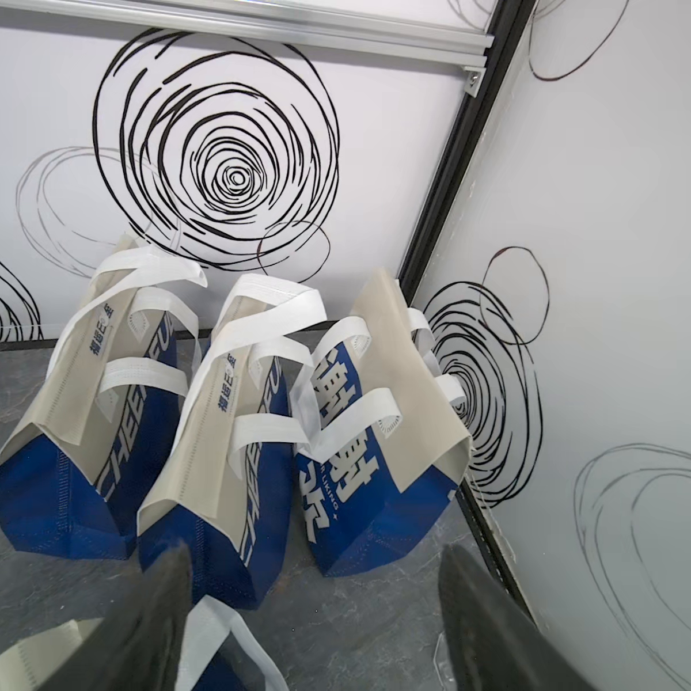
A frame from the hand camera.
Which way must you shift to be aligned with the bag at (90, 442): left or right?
Left.
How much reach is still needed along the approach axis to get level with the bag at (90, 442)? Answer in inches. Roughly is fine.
Around 6 in.
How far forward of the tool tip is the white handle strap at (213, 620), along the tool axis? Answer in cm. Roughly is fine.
Around 7 cm.
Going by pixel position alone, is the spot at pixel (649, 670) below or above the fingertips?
Below.
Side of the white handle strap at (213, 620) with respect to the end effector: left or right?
Left.
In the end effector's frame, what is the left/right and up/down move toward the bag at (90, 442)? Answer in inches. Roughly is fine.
Left by 7 in, then down by 4 in.
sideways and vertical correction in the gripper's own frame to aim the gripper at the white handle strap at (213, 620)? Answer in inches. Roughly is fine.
Left by 2 in, then down by 6 in.
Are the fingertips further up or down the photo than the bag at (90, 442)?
Down.
